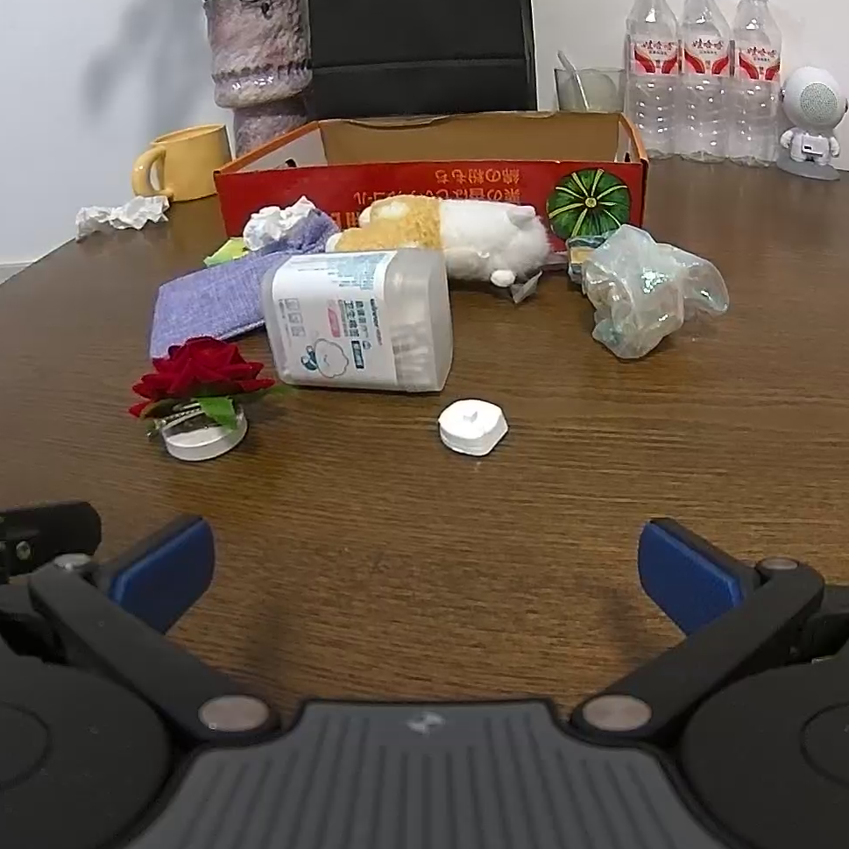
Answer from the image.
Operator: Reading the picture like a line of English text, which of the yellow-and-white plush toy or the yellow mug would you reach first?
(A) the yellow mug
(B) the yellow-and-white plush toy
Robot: A
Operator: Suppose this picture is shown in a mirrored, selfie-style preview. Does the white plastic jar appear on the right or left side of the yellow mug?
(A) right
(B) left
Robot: B
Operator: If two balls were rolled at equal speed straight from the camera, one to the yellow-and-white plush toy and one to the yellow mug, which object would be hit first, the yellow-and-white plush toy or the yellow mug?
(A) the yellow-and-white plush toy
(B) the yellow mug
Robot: A
